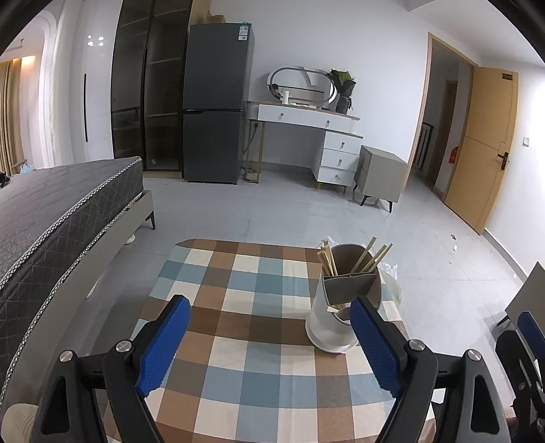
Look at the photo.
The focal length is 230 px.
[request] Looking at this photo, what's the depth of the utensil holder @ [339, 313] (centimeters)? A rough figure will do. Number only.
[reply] 32
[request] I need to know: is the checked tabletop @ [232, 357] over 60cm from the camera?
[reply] no
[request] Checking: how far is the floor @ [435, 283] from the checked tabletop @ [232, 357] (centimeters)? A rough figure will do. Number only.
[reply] 127
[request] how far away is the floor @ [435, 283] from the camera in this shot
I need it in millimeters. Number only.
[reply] 1060
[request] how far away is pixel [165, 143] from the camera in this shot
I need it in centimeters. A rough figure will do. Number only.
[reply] 181
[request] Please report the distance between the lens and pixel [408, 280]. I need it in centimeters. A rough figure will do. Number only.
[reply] 108
